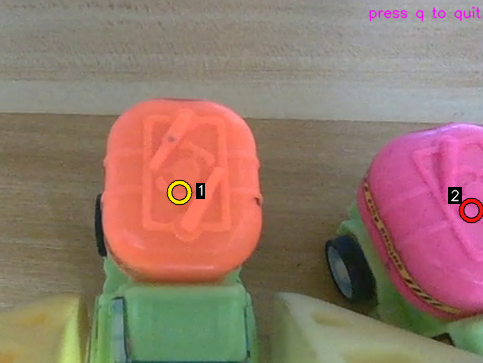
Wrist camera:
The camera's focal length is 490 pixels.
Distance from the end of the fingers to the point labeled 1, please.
~1.2 in.
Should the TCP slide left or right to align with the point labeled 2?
Right.
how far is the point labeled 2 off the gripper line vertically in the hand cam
Up by 1.1 in.
